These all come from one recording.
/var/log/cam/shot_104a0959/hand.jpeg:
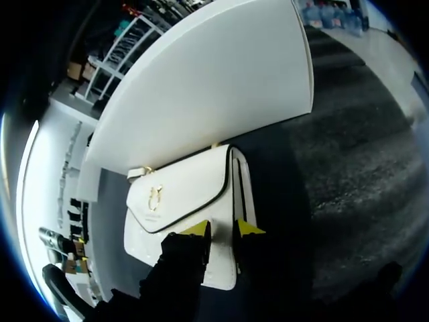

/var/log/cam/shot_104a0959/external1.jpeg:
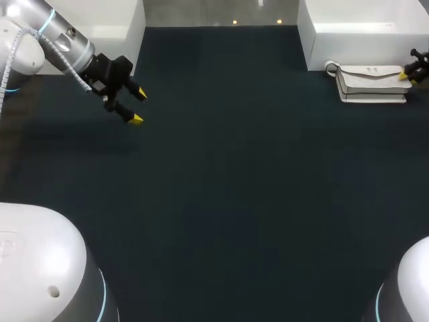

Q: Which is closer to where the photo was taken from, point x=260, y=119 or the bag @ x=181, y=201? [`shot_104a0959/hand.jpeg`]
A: The bag @ x=181, y=201.
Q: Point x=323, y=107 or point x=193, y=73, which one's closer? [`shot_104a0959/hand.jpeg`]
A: Point x=193, y=73.
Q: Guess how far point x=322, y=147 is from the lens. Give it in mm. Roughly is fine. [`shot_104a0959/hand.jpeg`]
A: About 127 mm.
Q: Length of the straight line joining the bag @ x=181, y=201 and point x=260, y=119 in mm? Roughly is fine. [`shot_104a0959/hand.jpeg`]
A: About 130 mm.
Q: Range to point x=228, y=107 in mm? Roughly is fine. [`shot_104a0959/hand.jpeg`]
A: About 145 mm.
